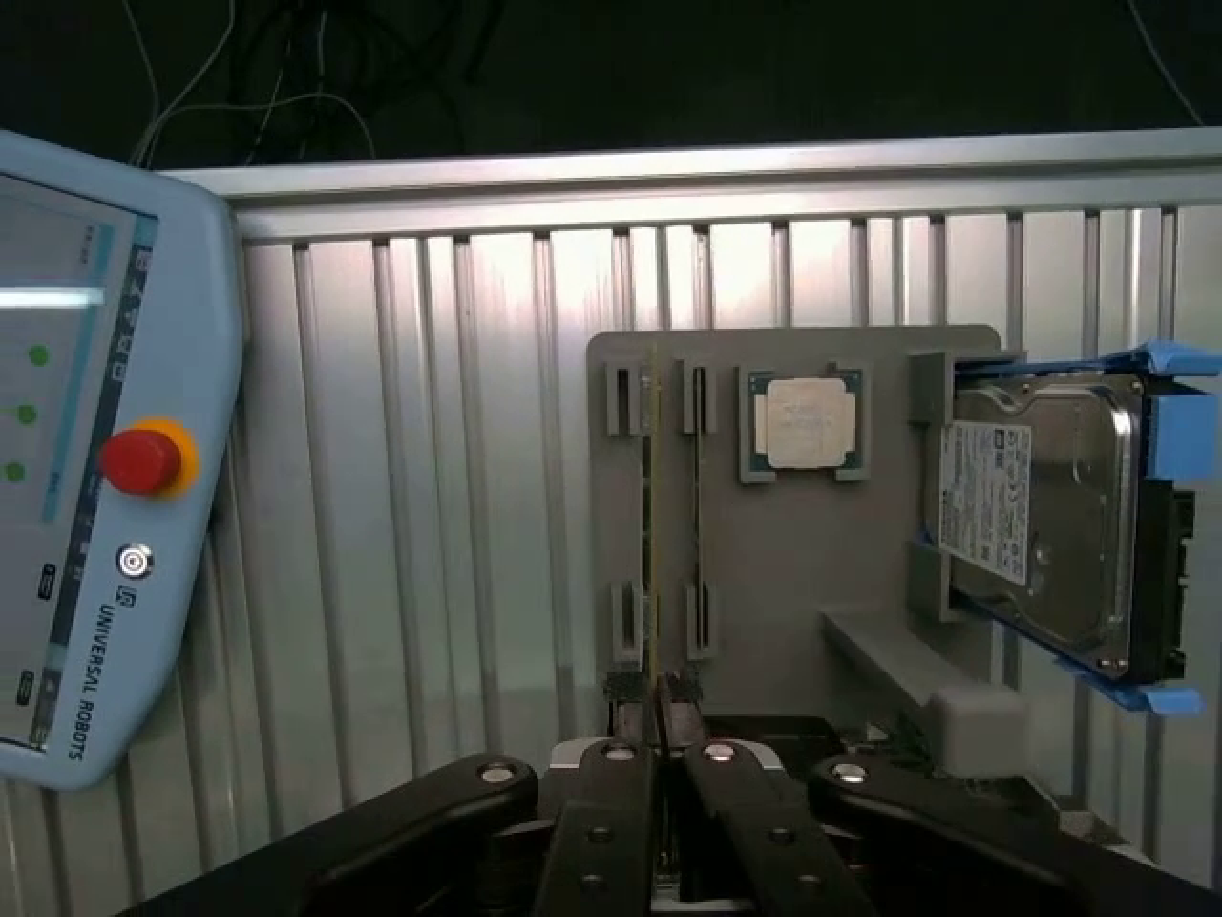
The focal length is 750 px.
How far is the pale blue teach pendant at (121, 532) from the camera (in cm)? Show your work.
Real size ≈ 27.5 cm
Edge pixels: (121, 165), (121, 753)
Size in the image = 753 − 165 = 588 px
Depth = focal length × real size ÷ size in the image = 750 × 27.5 ÷ 588 = 35.1 cm
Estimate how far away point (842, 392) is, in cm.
36.3
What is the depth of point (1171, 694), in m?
0.23
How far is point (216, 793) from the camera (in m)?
0.40
